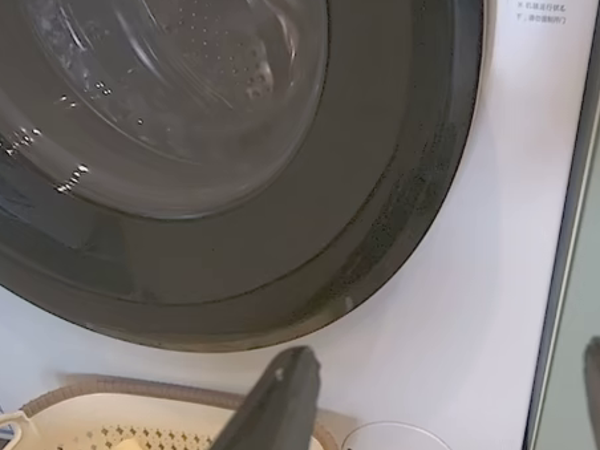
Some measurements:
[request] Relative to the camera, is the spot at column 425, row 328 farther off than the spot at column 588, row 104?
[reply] yes
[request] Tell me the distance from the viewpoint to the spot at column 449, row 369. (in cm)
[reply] 52.0 centimeters
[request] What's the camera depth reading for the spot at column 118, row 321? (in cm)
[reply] 54.4 centimeters
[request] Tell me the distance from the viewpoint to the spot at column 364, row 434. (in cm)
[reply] 59.1 centimeters
